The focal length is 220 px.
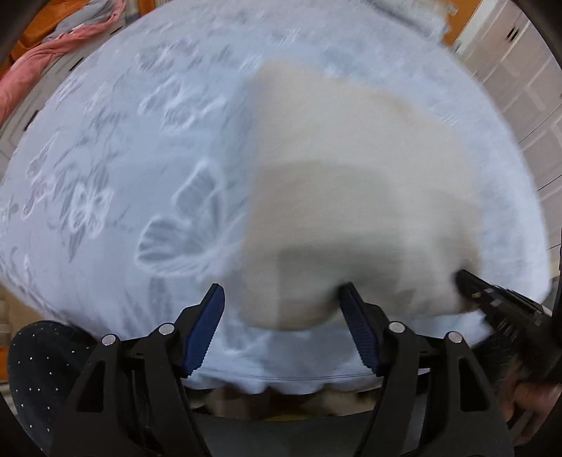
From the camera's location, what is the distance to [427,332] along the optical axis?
179mm

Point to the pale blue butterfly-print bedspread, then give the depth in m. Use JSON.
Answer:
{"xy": [123, 158], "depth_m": 0.185}

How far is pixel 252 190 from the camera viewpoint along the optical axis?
19.5 centimetres

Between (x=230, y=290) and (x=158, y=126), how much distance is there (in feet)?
0.660

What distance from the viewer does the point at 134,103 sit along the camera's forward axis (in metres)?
0.211

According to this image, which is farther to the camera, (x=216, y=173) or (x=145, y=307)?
(x=216, y=173)

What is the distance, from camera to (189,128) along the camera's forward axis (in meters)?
0.207

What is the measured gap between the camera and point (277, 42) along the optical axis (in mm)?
308

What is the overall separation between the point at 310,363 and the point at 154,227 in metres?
0.184

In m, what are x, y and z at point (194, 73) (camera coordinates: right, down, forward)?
(-0.127, -0.229, 0.242)

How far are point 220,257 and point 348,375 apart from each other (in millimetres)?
165

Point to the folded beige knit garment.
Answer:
(351,197)

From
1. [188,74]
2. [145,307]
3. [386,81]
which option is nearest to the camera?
[145,307]

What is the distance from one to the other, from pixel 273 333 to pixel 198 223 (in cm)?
11.1

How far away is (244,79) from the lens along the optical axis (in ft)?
0.812

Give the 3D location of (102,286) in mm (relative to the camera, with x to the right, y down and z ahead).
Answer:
(-166, 54, 146)

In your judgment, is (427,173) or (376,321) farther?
(427,173)

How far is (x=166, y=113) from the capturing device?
0.211m

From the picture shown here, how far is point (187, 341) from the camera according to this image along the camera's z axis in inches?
2.67
